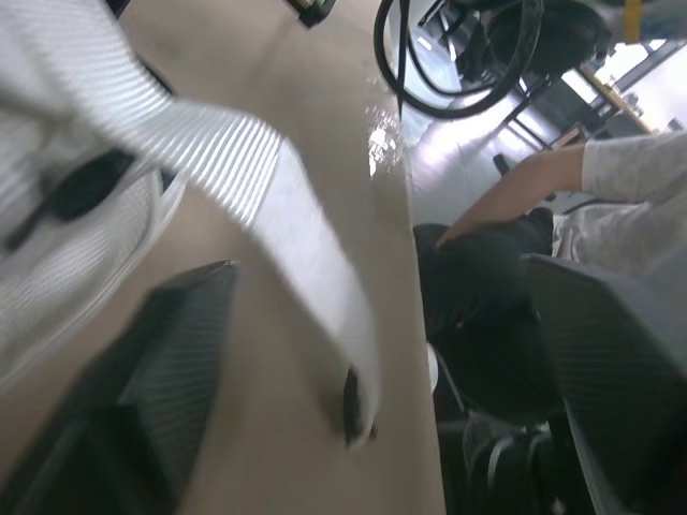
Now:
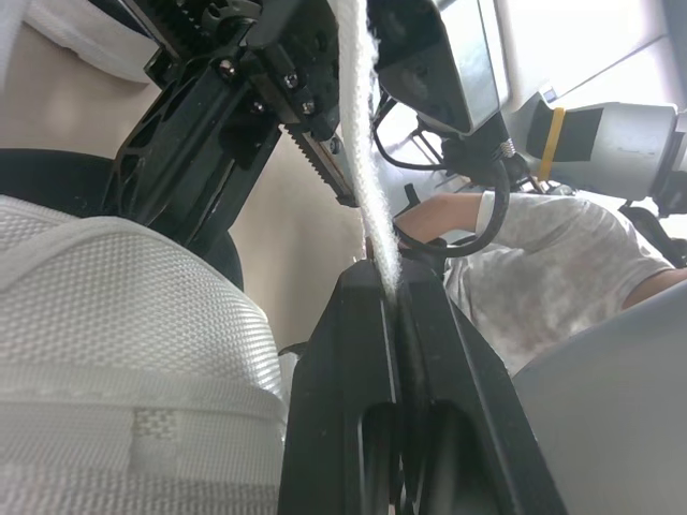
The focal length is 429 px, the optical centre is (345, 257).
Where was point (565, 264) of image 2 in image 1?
out of view
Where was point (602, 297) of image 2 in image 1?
out of view
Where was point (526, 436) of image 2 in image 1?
on the gripper
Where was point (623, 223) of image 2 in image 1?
out of view
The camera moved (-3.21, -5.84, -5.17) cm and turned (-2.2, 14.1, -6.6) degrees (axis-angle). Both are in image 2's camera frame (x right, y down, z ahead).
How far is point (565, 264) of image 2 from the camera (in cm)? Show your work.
Match in image 1: out of view, so can't triangulate
Depth ≈ 86.4 cm
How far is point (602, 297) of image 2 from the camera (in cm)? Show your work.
Match in image 1: out of view, so can't triangulate
Depth ≈ 85.3 cm
